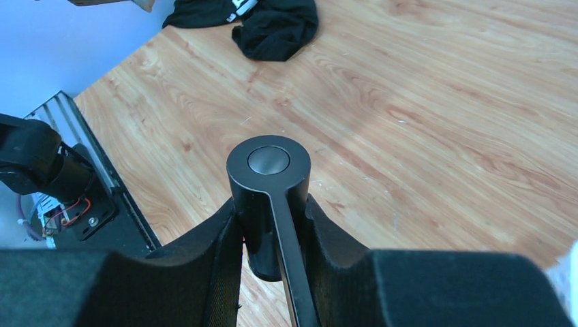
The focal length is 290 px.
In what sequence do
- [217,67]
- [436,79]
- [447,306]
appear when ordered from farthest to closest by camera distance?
[217,67] → [436,79] → [447,306]

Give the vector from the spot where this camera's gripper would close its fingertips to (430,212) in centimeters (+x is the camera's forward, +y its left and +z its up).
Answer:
(18.4, -17.1, -3.9)

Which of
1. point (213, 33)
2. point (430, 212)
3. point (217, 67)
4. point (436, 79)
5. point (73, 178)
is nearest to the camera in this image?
point (430, 212)

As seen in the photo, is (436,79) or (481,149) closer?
(481,149)

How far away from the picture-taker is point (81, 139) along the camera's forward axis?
0.562 meters

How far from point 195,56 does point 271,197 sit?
0.580m

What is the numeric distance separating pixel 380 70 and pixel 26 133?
1.657 ft

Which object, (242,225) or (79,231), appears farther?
(79,231)

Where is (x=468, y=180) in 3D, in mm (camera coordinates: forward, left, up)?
(339, -212, -22)

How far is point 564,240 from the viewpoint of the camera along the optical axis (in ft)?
0.945

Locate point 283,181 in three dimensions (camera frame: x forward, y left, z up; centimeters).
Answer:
(9.7, 0.1, -0.6)

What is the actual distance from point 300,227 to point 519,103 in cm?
40.1

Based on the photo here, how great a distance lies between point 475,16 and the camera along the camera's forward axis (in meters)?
0.455

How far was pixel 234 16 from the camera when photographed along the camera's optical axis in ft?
1.968

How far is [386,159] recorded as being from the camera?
37.9 cm

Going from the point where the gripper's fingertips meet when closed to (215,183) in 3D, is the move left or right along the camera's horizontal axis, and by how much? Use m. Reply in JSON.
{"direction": "left", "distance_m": 0.098}

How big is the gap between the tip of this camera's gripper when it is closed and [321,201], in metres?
0.232

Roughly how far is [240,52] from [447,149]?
1.313ft

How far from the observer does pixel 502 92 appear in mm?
381

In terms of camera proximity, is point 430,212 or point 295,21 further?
point 295,21

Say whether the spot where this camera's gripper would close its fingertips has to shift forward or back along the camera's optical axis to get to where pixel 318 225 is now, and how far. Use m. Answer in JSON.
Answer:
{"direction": "back", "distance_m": 0.053}

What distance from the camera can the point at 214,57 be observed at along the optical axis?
1.888ft

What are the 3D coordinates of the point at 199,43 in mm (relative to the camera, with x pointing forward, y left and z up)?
(613, 183, 248)

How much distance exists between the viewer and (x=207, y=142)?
0.473 m

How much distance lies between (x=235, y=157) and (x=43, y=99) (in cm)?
77.0

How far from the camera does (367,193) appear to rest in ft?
1.195

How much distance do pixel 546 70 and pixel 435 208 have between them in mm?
248
